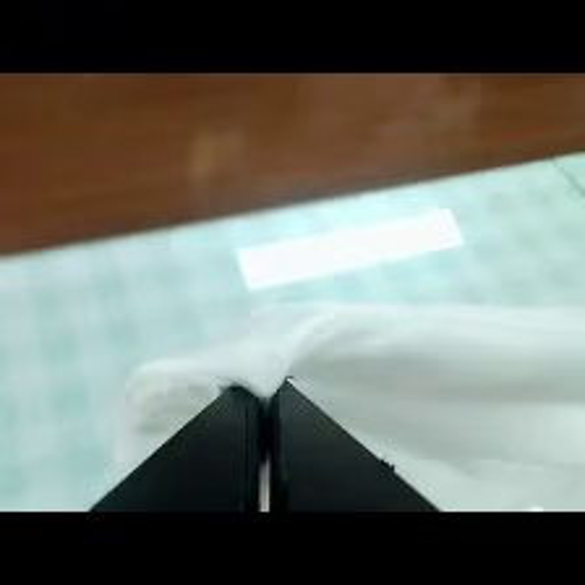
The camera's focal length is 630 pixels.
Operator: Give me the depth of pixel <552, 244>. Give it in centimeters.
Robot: About 93.0 centimeters.
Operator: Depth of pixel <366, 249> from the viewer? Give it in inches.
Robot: Roughly 34.6 inches.
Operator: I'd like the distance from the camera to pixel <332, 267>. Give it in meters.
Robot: Its depth is about 0.852 meters.
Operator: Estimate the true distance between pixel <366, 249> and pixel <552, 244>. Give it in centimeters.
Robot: My estimate is 28.8 centimeters.
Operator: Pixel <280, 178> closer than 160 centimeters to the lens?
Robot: yes
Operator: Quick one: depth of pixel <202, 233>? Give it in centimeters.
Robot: 85.3 centimeters, roughly.
